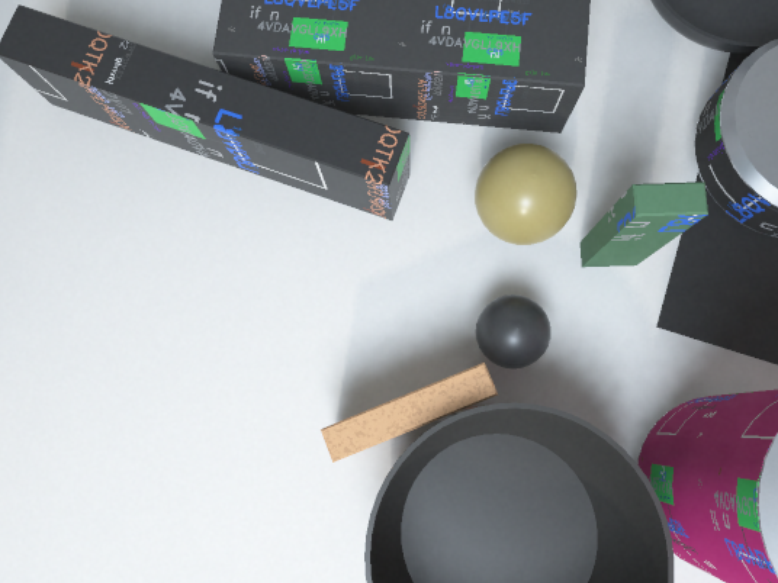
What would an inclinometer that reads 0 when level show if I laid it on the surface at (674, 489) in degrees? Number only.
90

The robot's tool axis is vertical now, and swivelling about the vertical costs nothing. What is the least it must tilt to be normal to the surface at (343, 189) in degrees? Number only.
90

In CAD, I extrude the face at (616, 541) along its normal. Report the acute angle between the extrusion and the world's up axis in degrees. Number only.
70

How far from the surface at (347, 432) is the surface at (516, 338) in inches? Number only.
3

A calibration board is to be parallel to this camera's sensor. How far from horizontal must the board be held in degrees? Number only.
12

